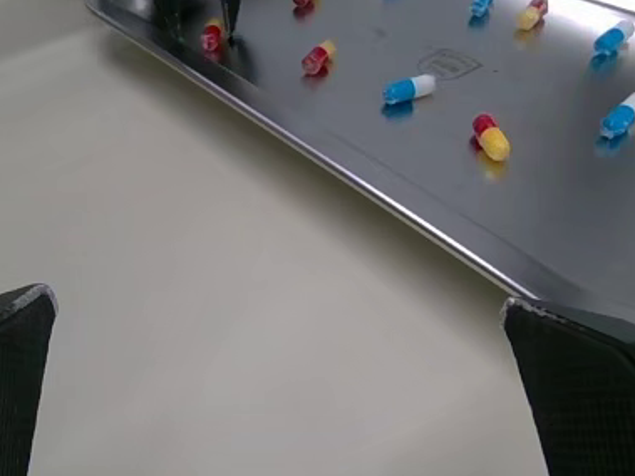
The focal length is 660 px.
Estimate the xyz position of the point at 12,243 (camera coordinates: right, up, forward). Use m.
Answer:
(-0.100, -0.002, 0.203)

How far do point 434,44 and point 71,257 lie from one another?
0.181 m

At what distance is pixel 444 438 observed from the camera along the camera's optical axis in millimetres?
149

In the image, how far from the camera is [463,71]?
27.4 centimetres

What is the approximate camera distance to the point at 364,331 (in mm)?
173

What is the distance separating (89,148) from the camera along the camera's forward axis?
0.789ft

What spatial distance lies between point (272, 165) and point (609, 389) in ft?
0.533

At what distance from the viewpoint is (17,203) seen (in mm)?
217

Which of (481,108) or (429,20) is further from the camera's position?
(429,20)

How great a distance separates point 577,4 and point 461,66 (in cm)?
7.8

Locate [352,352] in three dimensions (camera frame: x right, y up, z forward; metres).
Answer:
(0.009, -0.029, 0.167)

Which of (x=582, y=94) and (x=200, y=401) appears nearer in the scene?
(x=200, y=401)

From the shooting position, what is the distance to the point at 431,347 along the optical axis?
0.168m

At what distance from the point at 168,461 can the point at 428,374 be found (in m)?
0.066

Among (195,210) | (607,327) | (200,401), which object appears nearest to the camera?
(607,327)

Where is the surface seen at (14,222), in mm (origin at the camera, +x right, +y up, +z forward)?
(-103, 5, 210)

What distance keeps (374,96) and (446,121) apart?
0.031m

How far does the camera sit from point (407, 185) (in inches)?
7.24

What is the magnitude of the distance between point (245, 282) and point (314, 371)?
37 millimetres

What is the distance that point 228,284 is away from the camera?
0.186m

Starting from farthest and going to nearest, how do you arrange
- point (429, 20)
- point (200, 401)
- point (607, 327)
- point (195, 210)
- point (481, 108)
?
point (429, 20) → point (481, 108) → point (195, 210) → point (200, 401) → point (607, 327)

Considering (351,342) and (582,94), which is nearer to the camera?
(351,342)

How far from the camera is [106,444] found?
14.8cm
